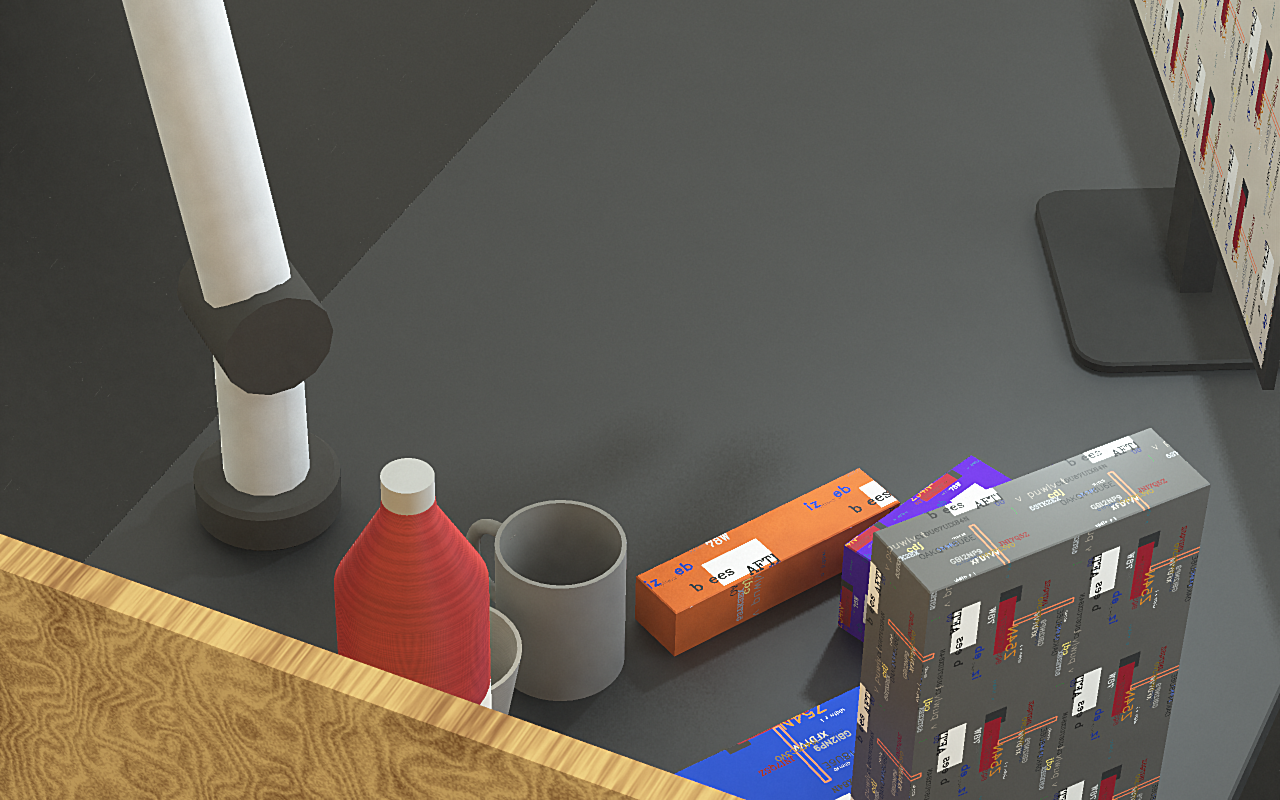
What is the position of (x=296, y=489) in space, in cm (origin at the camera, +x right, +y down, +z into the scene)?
(-23.4, 6.1, 215.0)

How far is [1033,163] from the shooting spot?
2523mm

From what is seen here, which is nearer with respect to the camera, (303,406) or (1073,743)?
(1073,743)

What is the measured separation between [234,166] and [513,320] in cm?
42.9

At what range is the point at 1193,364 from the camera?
2.316 m

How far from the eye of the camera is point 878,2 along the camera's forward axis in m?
2.704

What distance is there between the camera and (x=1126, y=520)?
5.777ft

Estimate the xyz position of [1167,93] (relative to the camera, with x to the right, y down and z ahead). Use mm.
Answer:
(393, -229, 2355)

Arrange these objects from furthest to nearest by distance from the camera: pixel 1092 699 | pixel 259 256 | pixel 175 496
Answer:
pixel 175 496, pixel 259 256, pixel 1092 699

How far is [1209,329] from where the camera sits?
7.692ft

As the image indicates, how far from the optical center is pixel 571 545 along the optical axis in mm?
2069

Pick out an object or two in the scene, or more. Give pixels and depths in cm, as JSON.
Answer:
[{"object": "mug", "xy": [561, 617], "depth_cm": 200.0}]

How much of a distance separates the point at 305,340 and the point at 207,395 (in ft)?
4.747

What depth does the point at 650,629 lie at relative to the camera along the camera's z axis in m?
2.094

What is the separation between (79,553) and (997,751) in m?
1.654

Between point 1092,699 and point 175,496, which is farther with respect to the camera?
point 175,496

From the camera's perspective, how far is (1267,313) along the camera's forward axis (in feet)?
6.843

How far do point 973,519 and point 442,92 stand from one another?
2.283 metres
